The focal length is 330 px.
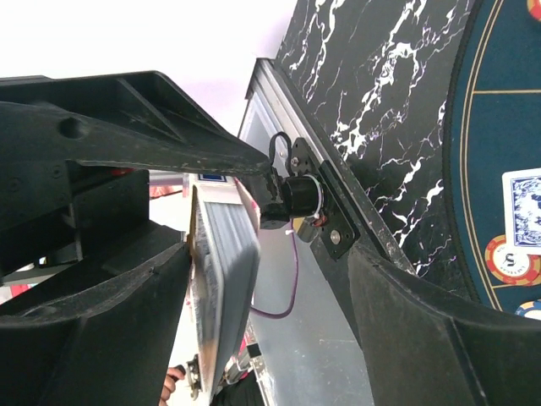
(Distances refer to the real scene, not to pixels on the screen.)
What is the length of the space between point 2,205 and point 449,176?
33.1 centimetres

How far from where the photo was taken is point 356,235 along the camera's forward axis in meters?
0.440

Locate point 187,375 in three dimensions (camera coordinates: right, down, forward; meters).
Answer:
(-0.257, 0.517, 1.010)

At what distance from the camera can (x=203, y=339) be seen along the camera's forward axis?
0.444 feet

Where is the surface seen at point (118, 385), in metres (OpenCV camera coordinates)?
(-0.038, 0.044, 0.081)

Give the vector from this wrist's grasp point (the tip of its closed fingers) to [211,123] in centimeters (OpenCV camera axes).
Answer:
(-2.7, -6.0, 1.2)

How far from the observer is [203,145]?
14.6cm

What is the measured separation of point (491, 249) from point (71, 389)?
1.000ft

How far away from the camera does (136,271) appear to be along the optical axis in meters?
0.106

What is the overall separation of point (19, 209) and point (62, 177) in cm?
2.2

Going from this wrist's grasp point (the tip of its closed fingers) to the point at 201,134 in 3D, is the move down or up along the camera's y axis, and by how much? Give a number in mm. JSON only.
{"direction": "up", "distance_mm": 54}

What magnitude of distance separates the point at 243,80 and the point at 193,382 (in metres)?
0.878

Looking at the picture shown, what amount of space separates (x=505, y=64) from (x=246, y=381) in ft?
3.152

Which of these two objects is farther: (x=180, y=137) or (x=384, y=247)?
(x=384, y=247)

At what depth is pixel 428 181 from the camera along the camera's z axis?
0.335 m

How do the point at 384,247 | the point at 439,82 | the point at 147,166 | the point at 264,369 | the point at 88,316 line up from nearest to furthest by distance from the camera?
1. the point at 88,316
2. the point at 147,166
3. the point at 439,82
4. the point at 384,247
5. the point at 264,369

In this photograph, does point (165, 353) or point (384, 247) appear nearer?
point (165, 353)

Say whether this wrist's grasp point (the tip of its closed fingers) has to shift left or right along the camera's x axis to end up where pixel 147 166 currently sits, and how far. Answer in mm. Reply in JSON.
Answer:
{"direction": "left", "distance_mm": 49}

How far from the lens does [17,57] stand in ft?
1.640

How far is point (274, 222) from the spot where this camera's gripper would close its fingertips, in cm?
29.7

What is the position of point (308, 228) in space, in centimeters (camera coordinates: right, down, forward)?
(6.2, 3.7, 54.5)

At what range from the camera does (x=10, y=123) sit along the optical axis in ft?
0.368

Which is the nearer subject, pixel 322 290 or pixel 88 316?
pixel 88 316

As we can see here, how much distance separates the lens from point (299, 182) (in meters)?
0.479

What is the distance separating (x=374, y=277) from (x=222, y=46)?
594 millimetres

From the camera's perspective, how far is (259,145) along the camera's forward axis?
692 millimetres

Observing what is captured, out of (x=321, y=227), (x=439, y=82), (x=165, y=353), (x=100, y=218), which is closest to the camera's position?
(x=165, y=353)
